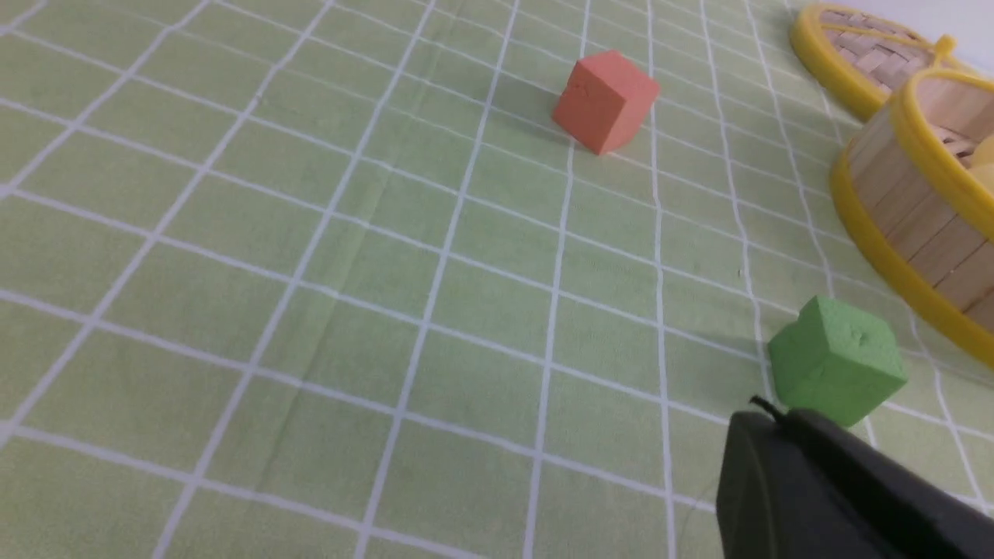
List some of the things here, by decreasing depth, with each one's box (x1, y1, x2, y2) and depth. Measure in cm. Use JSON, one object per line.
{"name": "round wooden box", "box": [791, 3, 968, 121], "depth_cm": 53.8}
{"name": "round wooden box", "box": [831, 68, 994, 368], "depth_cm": 37.1}
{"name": "red block", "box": [552, 50, 660, 155], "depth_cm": 34.8}
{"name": "green block", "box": [768, 297, 907, 427], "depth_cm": 26.9}

